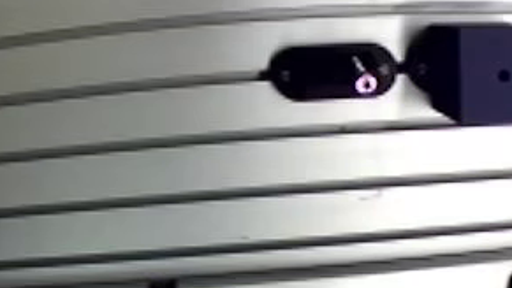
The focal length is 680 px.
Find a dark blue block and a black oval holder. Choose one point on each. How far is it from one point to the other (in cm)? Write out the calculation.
Dark blue block: pixel (474, 92), depth ≈ 48.5 cm
Black oval holder: pixel (317, 69), depth ≈ 53.1 cm
Offset across the image ≈ 11.8 cm
Depth offset = 53.1 - 48.5 = 4.6 cm
Distance = √(offset across the image² + depth offset²) = √(11.8² + 4.6²) = 12.7 cm
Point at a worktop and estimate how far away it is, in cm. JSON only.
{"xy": [187, 197], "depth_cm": 58.6}
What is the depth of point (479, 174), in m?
0.581
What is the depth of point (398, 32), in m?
0.540
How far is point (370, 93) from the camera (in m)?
0.543
